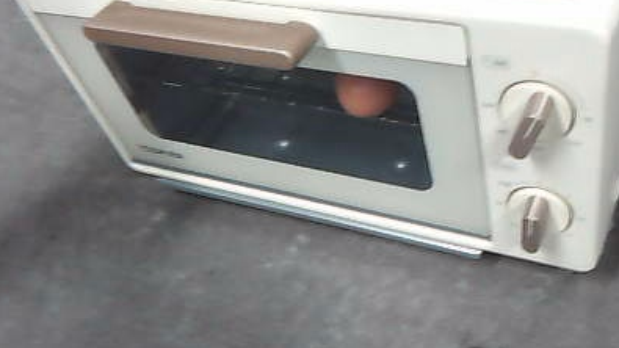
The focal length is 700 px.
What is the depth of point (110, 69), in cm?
47.9
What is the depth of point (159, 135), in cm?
51.8
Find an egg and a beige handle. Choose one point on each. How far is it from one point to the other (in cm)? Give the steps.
Egg: pixel (365, 96), depth ≈ 40.9 cm
Beige handle: pixel (206, 36), depth ≈ 36.2 cm
Offset across the image ≈ 8.3 cm
Depth offset = 40.9 − 36.2 = 4.7 cm
Straight-line distance = √(offset across the image² + depth offset²) = √(8.3² + 4.7²) = 9.5 cm
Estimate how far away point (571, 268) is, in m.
0.423
